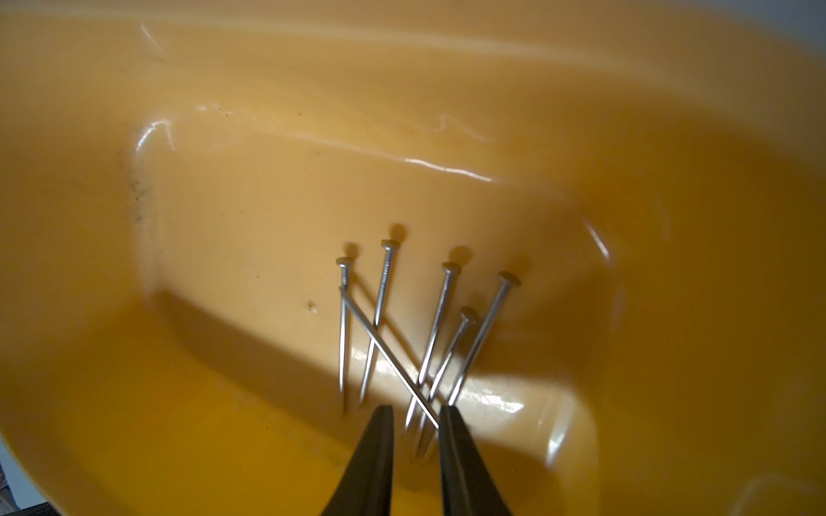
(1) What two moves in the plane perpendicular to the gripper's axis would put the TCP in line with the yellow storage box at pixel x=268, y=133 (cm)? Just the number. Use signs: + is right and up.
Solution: (-5.9, 7.7)
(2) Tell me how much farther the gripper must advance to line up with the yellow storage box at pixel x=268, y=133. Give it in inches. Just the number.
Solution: 2.4
